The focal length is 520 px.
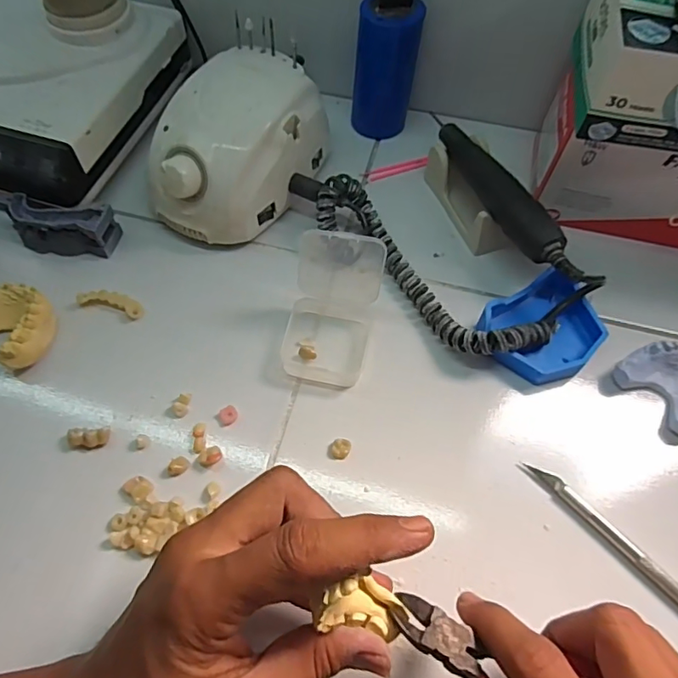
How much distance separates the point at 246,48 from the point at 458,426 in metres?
0.323

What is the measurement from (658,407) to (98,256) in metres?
0.418

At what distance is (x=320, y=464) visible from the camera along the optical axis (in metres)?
0.323

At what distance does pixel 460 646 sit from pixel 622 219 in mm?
322

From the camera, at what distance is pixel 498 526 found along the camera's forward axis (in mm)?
308

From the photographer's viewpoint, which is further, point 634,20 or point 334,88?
point 334,88

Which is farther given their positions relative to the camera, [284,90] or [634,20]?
[284,90]

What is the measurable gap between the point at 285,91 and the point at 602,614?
370mm

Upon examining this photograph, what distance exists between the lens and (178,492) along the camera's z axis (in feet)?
1.009

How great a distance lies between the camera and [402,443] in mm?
332

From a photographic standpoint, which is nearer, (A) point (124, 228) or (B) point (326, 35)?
(A) point (124, 228)

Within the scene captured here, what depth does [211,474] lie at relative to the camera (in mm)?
318

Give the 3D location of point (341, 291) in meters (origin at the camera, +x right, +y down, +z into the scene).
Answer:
(0.000, -0.036, 0.386)

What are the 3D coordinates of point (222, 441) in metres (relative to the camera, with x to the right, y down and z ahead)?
(-0.076, 0.065, 0.325)

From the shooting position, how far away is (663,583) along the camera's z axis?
0.295m

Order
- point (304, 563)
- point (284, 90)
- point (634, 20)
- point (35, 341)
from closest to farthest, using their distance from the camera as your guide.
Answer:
point (304, 563)
point (634, 20)
point (35, 341)
point (284, 90)

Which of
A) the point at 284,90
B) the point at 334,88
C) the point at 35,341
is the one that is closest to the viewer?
the point at 35,341

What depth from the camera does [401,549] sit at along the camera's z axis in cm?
19.3

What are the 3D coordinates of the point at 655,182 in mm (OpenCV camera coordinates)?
(213, -107, 369)

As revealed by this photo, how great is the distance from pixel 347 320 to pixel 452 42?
304 millimetres

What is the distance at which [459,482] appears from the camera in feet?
1.050

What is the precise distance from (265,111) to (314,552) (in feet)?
1.011

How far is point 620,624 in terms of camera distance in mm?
222
